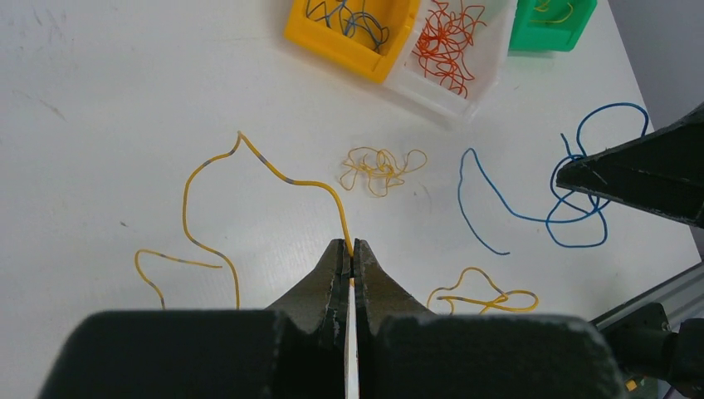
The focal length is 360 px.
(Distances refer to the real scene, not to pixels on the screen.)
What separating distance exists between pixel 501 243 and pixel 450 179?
4.09 inches

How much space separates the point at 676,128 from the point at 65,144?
454mm

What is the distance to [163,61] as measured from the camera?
349mm

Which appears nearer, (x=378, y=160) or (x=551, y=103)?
(x=378, y=160)

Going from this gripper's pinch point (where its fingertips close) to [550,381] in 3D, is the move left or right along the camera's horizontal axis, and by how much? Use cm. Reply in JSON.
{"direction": "right", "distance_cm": 1.7}

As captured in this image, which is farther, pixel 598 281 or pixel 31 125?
pixel 598 281

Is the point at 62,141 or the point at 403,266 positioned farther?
the point at 403,266

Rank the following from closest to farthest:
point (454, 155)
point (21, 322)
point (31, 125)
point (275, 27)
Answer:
point (21, 322)
point (31, 125)
point (275, 27)
point (454, 155)

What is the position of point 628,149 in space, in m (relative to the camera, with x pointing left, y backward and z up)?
(-0.173, -0.227, 0.034)

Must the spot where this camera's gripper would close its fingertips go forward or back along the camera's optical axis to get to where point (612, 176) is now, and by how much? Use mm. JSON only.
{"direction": "forward", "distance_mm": 84}

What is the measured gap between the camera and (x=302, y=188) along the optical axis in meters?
0.374

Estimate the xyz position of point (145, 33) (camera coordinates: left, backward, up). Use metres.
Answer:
(0.206, -0.348, 0.165)

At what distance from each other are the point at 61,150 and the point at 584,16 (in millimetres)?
643

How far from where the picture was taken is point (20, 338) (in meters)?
0.276

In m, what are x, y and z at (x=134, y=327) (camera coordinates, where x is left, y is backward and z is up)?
(0.020, -0.032, -0.011)

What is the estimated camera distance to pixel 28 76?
308 mm

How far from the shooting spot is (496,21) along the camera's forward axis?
0.438m

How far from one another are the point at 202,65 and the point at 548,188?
1.490 feet

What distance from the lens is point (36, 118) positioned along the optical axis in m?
0.305

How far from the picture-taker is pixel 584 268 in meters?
0.492

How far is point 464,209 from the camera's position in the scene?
0.440 meters

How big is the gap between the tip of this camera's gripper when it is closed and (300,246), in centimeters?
22.3

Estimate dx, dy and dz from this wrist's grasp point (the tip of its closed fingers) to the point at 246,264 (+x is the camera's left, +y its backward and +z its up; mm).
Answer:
(104, -193, -40)

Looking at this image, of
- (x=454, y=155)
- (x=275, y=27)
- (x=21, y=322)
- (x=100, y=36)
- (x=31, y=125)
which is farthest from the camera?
(x=454, y=155)

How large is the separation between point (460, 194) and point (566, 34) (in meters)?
0.289

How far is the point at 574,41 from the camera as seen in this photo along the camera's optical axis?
1.681 ft

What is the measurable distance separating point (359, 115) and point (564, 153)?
314mm
